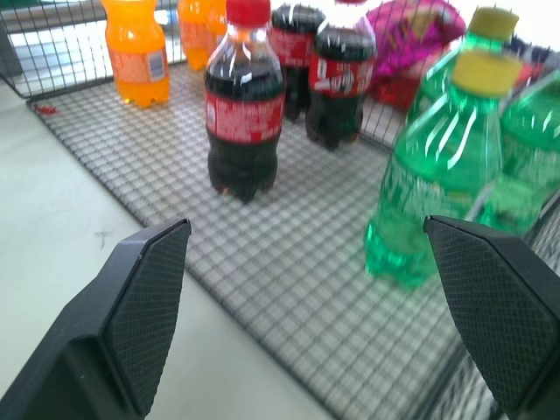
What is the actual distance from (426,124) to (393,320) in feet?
0.45

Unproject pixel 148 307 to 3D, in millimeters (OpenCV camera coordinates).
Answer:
(-26, 20, 71)

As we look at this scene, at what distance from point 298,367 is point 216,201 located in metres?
0.16

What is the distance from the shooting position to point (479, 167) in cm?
18.3

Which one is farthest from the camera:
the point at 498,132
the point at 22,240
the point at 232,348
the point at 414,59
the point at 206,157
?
the point at 414,59

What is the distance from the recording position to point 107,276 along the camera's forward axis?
0.07m

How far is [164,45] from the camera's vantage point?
0.38m

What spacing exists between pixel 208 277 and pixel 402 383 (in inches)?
5.74

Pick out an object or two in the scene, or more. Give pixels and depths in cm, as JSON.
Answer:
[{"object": "cola bottle", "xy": [245, 115], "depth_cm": 26.4}]

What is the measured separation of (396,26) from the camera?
42.7 cm

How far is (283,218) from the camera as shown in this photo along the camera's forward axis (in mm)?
307

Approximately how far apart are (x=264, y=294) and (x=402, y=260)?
9.9 cm

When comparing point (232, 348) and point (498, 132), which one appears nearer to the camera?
point (498, 132)

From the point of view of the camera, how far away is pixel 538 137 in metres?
0.23

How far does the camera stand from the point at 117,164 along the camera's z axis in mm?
343

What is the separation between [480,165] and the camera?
18.3 cm

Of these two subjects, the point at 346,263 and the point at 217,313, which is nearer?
the point at 217,313

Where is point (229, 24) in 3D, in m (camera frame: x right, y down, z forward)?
(-0.033, -0.131, 0.241)
